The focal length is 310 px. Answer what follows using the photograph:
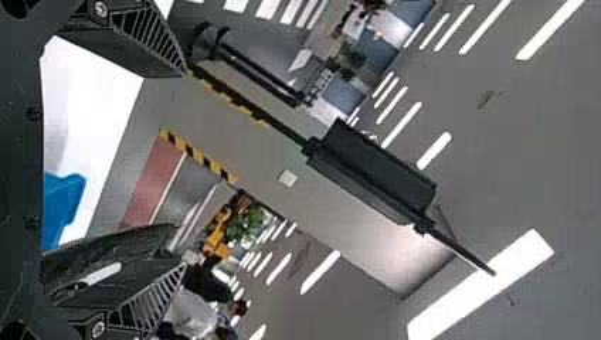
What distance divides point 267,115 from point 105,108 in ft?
3.77

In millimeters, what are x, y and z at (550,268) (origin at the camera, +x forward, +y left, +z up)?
(1744, -1431, -577)

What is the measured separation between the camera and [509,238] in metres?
2.13

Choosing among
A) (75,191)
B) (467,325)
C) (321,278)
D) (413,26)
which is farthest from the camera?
(413,26)

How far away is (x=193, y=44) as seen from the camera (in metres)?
2.15

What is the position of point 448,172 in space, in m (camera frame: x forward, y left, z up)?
(3.424, -1.650, -0.044)

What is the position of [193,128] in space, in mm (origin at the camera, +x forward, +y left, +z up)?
(2486, 874, 325)

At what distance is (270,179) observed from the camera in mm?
2539

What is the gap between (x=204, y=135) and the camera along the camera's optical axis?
2495 mm

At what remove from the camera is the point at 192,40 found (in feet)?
7.04

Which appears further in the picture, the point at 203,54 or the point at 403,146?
the point at 403,146

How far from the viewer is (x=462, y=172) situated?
10.354 ft

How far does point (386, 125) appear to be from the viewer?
7.07m

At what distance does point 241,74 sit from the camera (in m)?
2.52

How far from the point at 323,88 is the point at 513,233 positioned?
9.67m

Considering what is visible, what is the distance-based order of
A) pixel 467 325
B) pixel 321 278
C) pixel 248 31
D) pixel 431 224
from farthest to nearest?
pixel 321 278
pixel 248 31
pixel 467 325
pixel 431 224

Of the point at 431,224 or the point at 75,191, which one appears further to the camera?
the point at 431,224

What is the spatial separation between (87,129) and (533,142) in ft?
9.90

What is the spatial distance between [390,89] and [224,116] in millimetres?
7599

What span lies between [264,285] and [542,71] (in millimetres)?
7428

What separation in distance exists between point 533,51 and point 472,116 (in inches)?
34.71

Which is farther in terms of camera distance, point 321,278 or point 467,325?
point 321,278

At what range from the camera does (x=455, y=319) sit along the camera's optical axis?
82.39 inches
